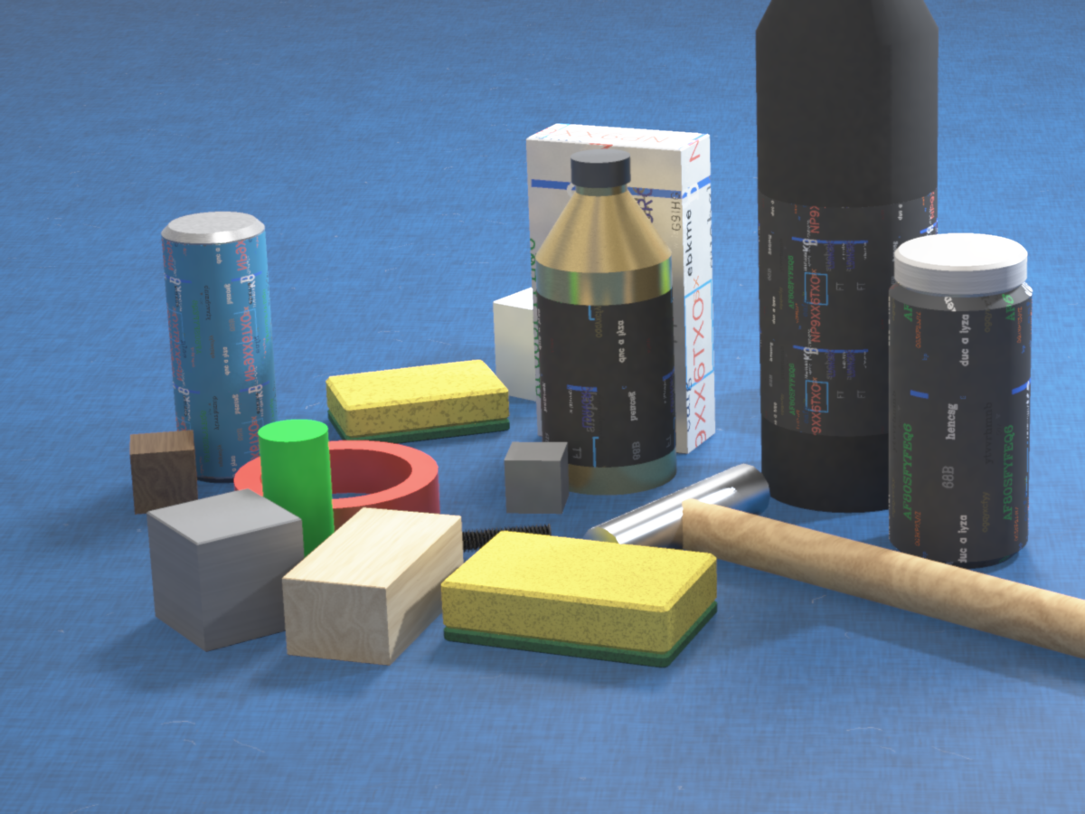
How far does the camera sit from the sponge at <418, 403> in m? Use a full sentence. In this image, the depth of the sponge at <418, 403> is roughly 1.55 meters.
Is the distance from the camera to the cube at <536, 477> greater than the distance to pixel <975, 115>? no
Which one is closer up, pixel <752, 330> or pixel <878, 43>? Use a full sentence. Between pixel <752, 330> and pixel <878, 43>, the lens is nearest to pixel <878, 43>.
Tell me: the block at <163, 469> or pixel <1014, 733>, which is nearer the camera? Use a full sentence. Comparing the block at <163, 469> and pixel <1014, 733>, the smaller distance from the camera belongs to pixel <1014, 733>.
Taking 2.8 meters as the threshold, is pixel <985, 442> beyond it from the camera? no
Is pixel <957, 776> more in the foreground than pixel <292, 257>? yes
